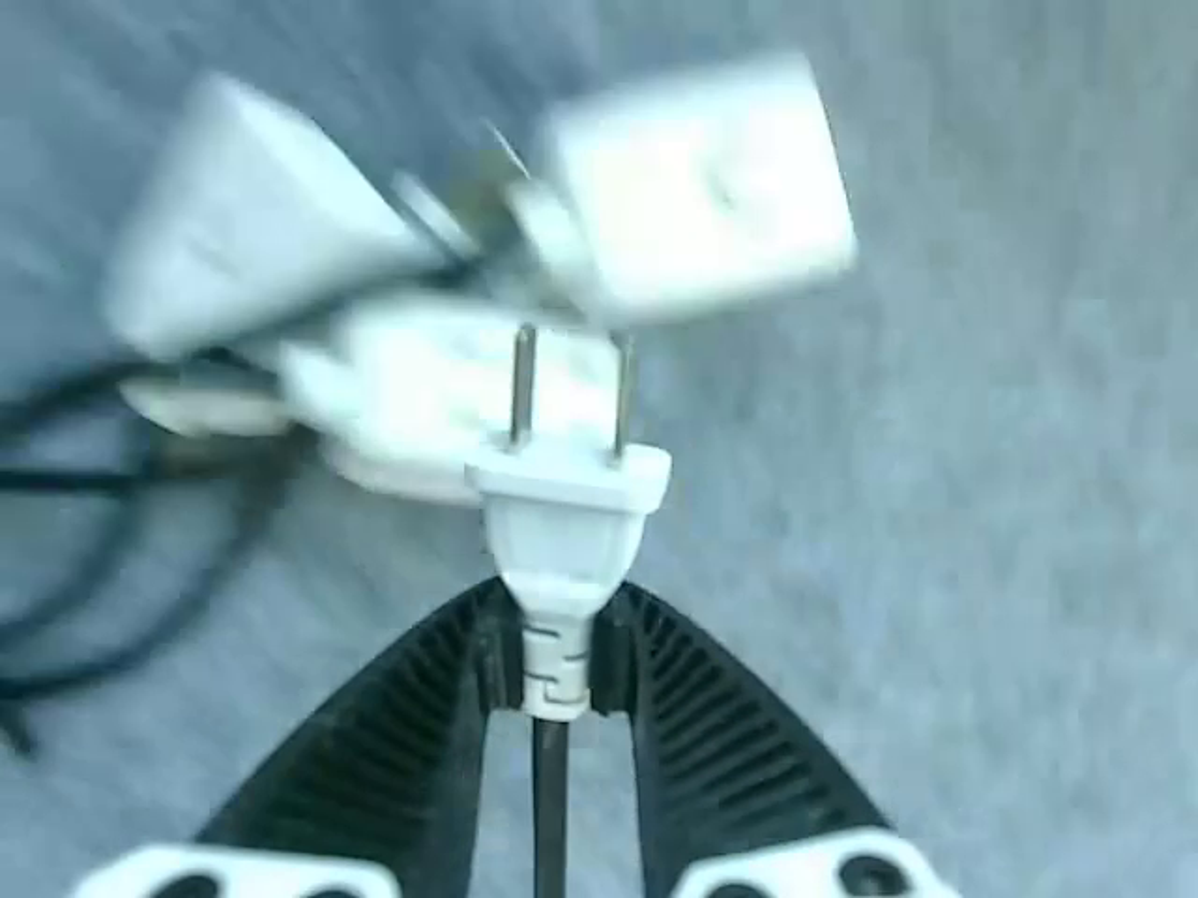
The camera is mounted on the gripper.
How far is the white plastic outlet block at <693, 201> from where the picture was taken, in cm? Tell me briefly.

The distance between the lens and the white plastic outlet block at <693, 201> is 13.9 cm.

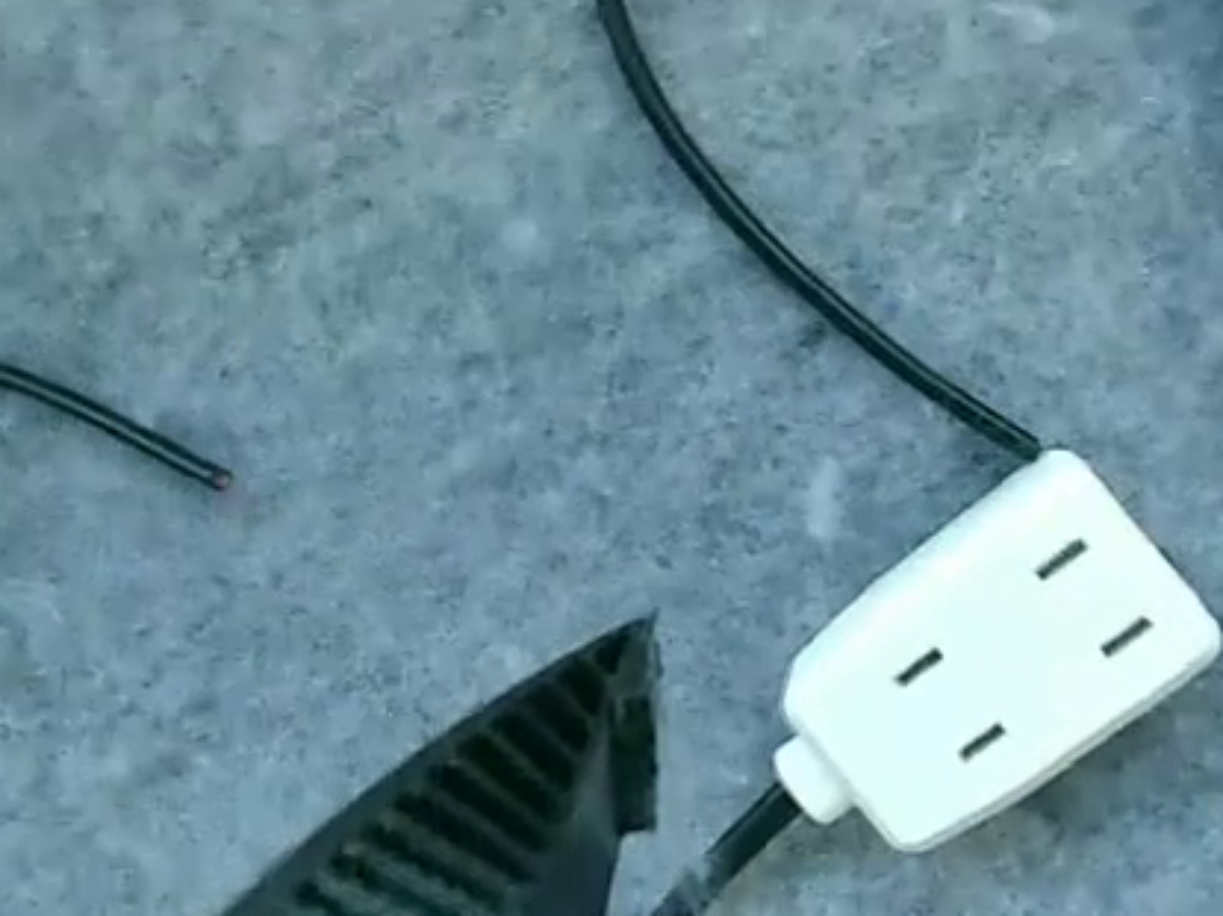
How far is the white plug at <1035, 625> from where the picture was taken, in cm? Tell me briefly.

The distance between the lens and the white plug at <1035, 625> is 15.6 cm.

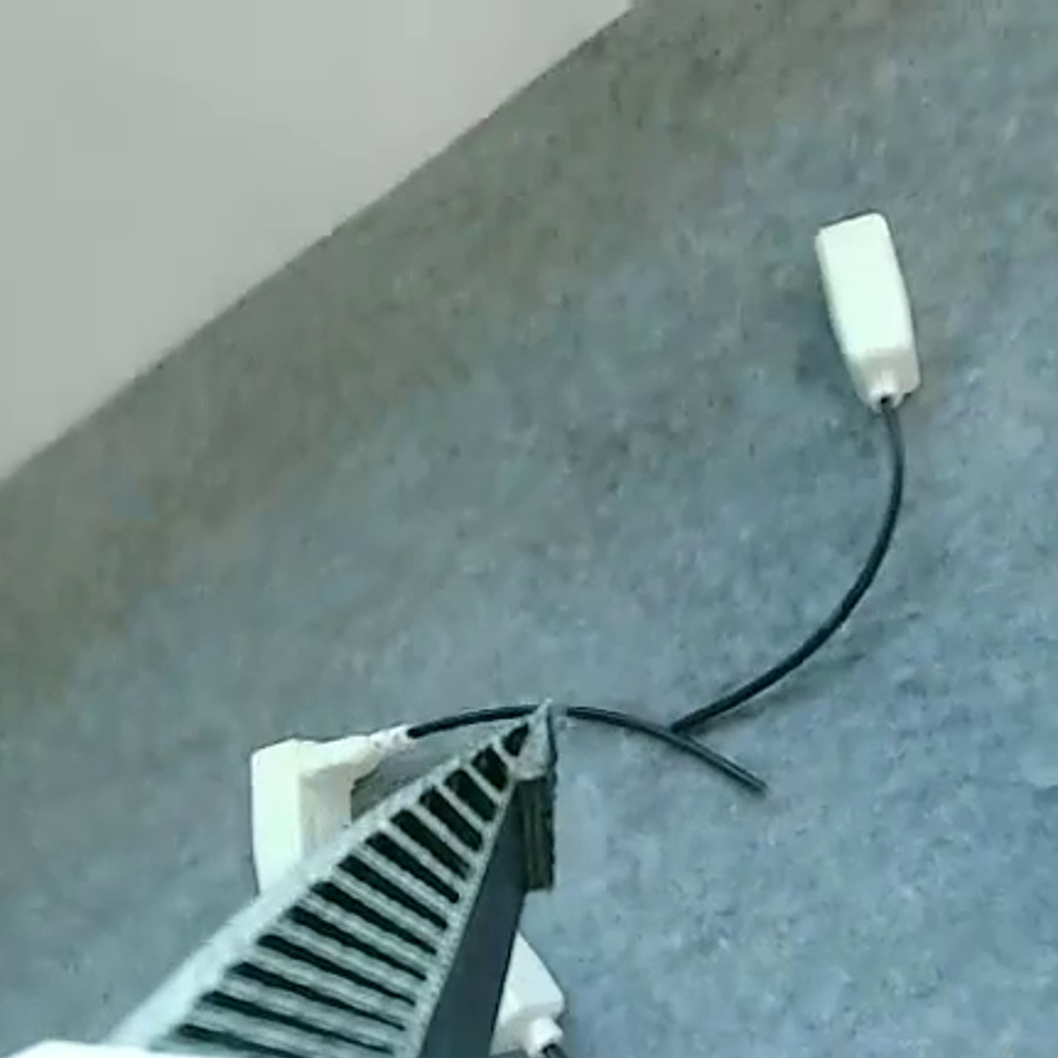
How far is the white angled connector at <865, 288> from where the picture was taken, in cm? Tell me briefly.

The distance between the lens and the white angled connector at <865, 288> is 31.9 cm.

